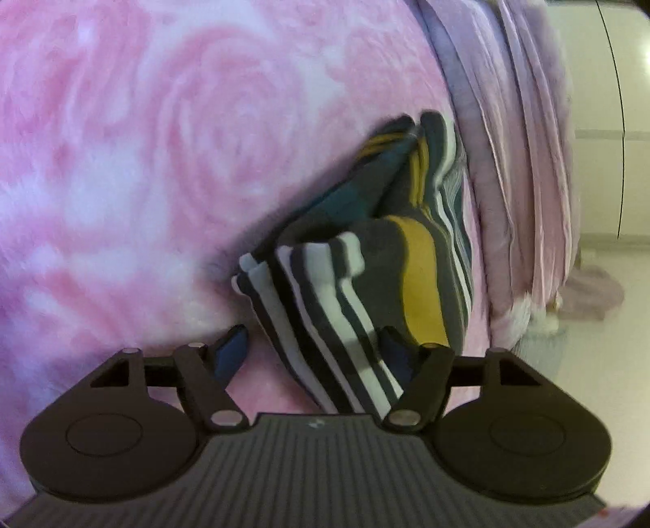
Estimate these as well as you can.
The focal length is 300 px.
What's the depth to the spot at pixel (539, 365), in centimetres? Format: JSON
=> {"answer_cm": 80.9}
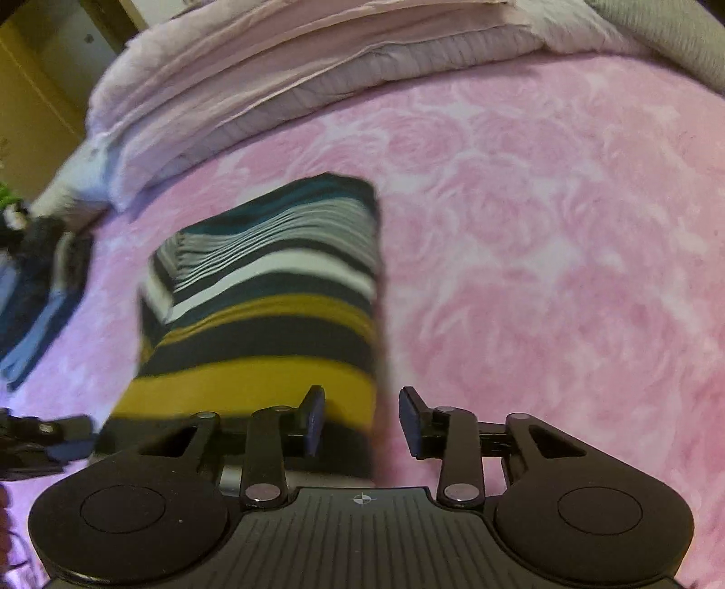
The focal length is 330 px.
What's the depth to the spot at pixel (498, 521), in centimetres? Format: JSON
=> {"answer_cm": 4.8}
